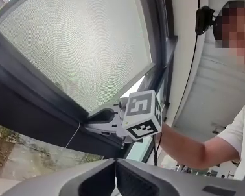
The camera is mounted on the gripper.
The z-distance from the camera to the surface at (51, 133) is 18.3 cm.
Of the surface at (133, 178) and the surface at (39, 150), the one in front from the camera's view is the surface at (133, 178).
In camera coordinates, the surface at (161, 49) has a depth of 73.3 cm.
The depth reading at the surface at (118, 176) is 8.4 cm.
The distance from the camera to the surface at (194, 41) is 109.6 cm.
